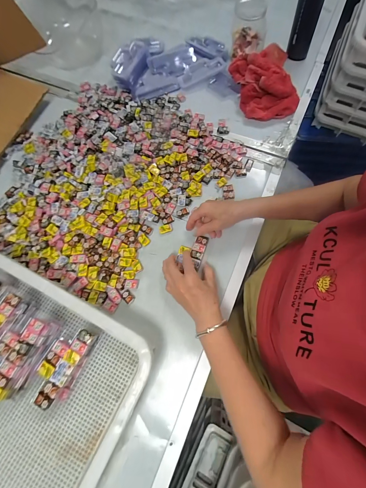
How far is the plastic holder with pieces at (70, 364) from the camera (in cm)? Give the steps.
Edges: (82, 328), (38, 407)
True span ≈ 15.7 cm
Span in pixels = sqrt((82 - 38)^2 + (407 - 328)^2) = 90 px
Focal length ≈ 230 px
Distance = focal length * true span / span in pixels = 230 * 15.7 / 90 = 40.1 cm
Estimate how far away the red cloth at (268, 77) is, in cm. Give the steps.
Edges: (254, 52), (274, 119)
True span ≈ 18.9 cm
Span in pixels = sqrt((274 - 254)^2 + (119 - 52)^2) = 70 px
Distance = focal length * true span / span in pixels = 230 * 18.9 / 70 = 62.1 cm
